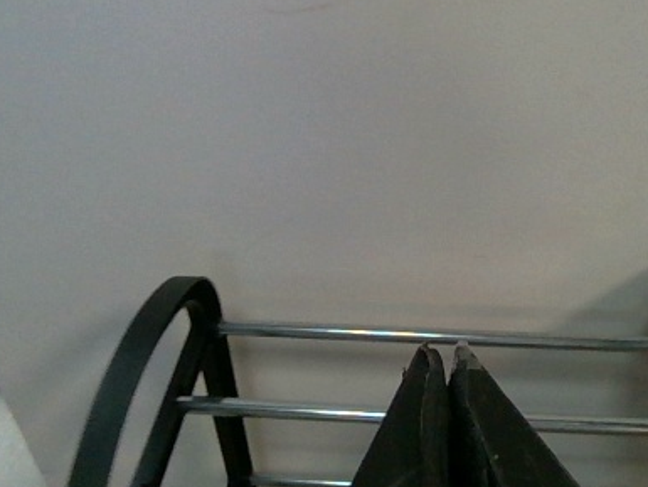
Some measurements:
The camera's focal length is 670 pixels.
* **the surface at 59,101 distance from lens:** 15 in
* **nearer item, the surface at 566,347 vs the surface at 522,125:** the surface at 522,125
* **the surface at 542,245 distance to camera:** 15 in
